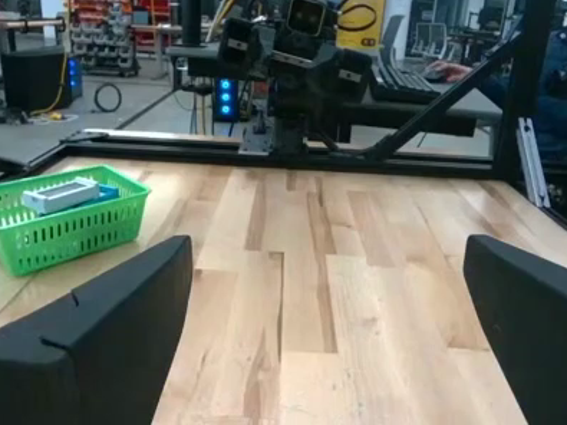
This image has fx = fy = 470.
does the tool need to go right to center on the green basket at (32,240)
no
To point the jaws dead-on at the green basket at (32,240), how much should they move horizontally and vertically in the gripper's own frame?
left: 24.4 cm, then down: 14.6 cm
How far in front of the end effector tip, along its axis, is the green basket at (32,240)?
~27.3 cm
